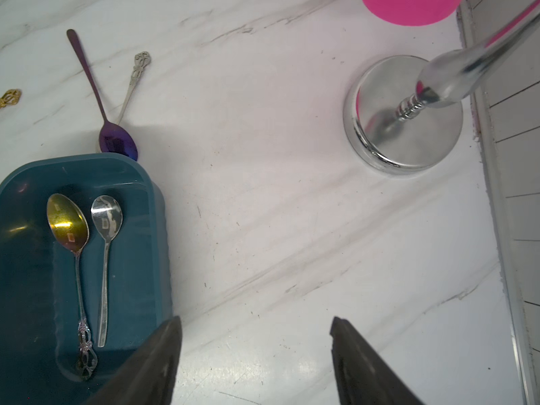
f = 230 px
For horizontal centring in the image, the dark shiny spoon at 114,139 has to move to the right.
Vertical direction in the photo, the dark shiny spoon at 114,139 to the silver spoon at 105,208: down.
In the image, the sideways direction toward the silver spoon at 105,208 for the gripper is left.
